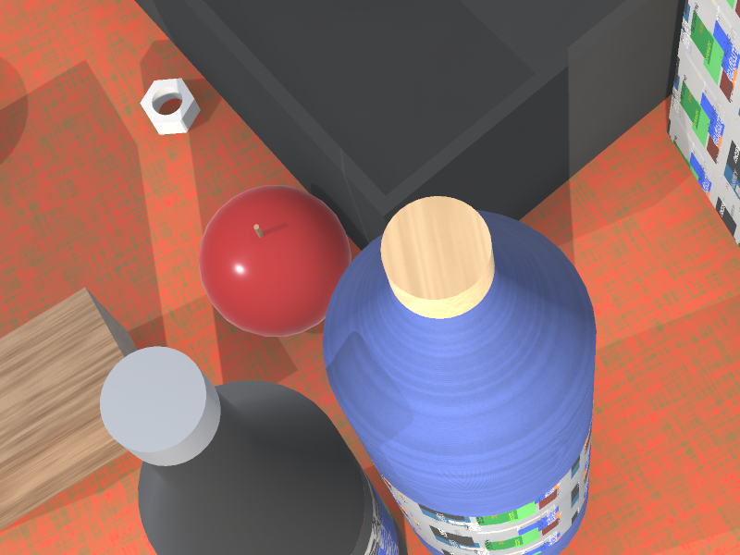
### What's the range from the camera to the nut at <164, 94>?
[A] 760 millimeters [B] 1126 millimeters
A

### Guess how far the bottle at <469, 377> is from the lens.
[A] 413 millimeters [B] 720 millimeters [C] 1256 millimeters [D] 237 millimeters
A

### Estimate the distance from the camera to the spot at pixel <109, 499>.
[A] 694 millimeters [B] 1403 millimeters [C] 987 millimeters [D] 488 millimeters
A

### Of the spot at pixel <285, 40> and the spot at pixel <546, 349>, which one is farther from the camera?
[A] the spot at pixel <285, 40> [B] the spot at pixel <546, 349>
A

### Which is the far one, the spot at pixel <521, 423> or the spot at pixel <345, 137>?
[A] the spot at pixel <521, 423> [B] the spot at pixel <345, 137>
B

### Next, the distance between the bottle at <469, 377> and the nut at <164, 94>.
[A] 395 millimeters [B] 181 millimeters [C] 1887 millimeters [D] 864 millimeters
A

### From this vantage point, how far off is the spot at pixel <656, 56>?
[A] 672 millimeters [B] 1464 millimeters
A

